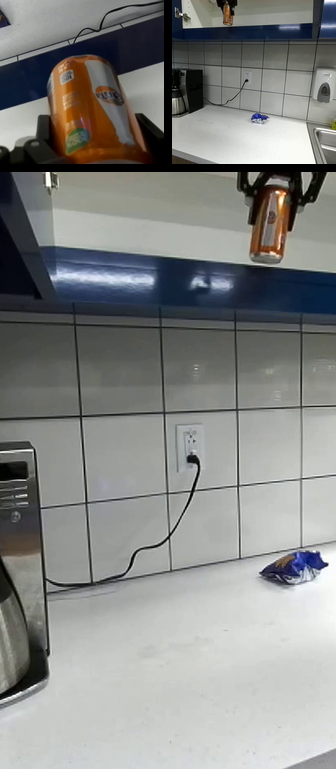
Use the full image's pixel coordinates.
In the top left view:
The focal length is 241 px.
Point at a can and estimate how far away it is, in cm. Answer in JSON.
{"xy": [87, 100], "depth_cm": 14.1}
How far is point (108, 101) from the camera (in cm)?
14.1
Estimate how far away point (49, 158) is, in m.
0.106
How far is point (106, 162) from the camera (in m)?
0.117
